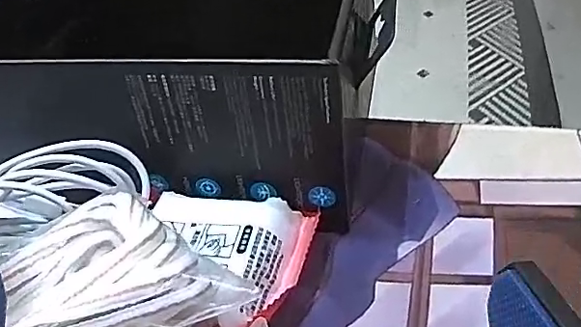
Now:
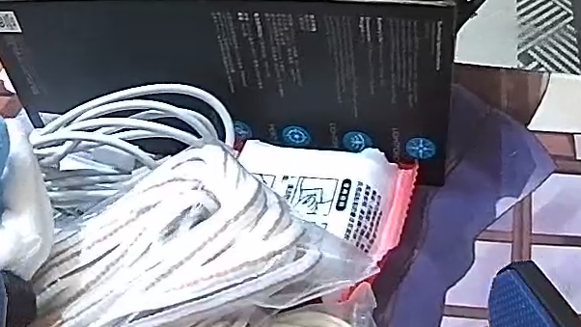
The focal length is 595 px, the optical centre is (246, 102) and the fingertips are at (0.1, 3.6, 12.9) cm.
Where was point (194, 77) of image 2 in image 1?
[113, 134]
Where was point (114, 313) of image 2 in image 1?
[22, 326]
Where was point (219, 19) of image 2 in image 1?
[132, 81]
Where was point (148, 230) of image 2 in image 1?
[62, 263]
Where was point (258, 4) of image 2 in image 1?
[165, 66]
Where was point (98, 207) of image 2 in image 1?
[23, 246]
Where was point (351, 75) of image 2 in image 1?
[250, 130]
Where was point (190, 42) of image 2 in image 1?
[110, 102]
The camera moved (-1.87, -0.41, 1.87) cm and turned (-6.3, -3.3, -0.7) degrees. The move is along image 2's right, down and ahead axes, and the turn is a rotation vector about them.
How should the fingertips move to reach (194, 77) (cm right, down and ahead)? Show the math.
In image 1: (113, 134)
Lens distortion: small
Without the rotation = (113, 134) rotated by (6.3, 3.3, 0.7) degrees = (149, 67)
Shift in x = 149 - 194 = -45 px
Pixels from centre = 149 - 246 = -97 px
Depth = (focal length × move right - pixels from centre × move ahead) / shift = (595 × (-1.87) - (-97) × 1.87) / (-45) = (-1112.65 - (-181.39)) / (-45) = -931.26 / (-45) = 20.7 cm
Right of the camera = (x - centre x) × depth / focal length = (194 - 246) × 20.7 / 595 = -1.8 cm
Down from the camera = (y - centre y) × depth / focal length = (77 - 102) × 20.7 / 595 = -0.9 cm
Offset = (right, down, depth) - fingertips = (-1.8, -0.9, 20.7) - (0.1, 3.6, 12.9) = (-1.9, -4.5, 7.8) cm
Between the fingers? no
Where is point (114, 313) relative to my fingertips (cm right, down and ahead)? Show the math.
In image 1: (22, 326)
Lens distortion: too large to triangulate
Estimated depth ≈ 12.8 cm
Right of the camera ≈ -3.0 cm
Down from the camera ≈ 4.8 cm
Offset = (right, down, depth) - fingertips = (-3.0, 4.8, 12.8) - (0.1, 3.6, 12.9) = (-3.1, 1.2, -0.1) cm
Between the fingers? maybe
